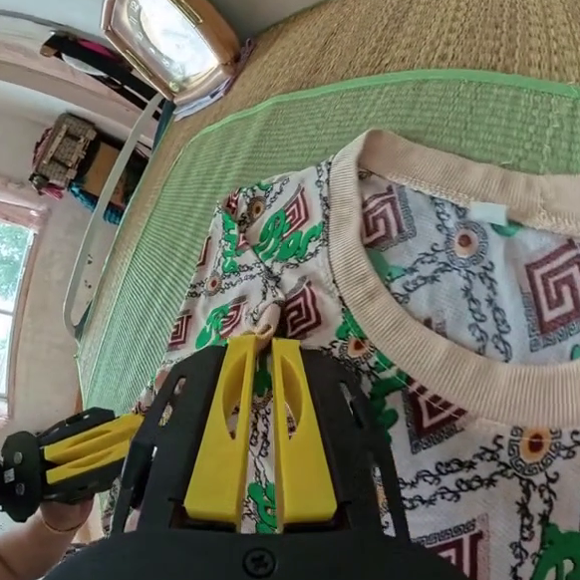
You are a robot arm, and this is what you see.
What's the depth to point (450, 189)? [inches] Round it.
~4 in
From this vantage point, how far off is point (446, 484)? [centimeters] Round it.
~7 cm
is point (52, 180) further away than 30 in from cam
yes
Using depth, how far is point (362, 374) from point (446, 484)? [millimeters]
~56 mm
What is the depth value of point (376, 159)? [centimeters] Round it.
~14 cm
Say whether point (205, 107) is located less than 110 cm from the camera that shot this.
yes
